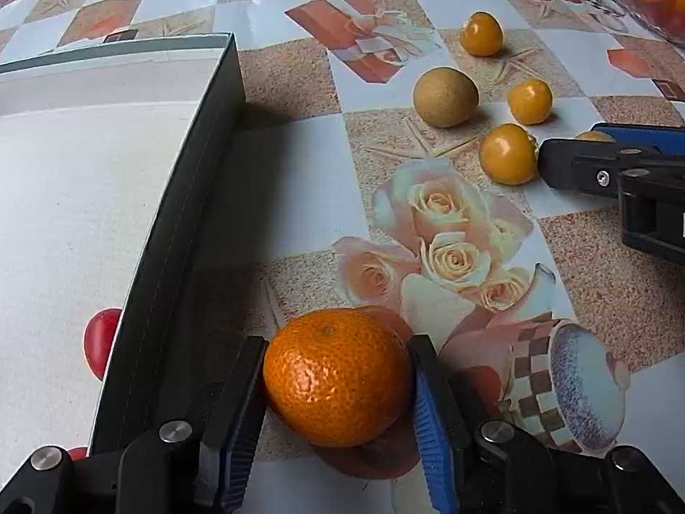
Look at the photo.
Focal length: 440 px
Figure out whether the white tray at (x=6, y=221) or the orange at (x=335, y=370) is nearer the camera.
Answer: The orange.
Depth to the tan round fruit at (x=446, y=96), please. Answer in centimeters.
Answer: Approx. 16.4 centimeters.
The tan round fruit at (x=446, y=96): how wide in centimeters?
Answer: Approx. 2.6 centimeters.
